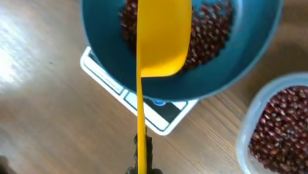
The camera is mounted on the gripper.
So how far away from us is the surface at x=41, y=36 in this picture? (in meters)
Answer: 0.350m, roughly.
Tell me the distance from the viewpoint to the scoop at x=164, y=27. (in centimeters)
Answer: 12.5cm.
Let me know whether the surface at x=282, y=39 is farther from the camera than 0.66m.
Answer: No
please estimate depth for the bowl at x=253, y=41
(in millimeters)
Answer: It's about 212mm away.
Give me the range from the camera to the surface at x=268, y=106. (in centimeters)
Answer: Close to 24.3cm.
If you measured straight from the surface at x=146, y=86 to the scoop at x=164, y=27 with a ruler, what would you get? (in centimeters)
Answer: Straight line: 11.3cm.
